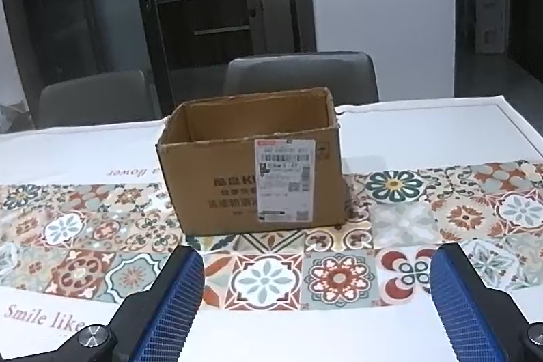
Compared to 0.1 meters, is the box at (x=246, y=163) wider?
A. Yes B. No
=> A
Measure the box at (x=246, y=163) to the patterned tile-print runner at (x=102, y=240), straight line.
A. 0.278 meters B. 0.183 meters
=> A
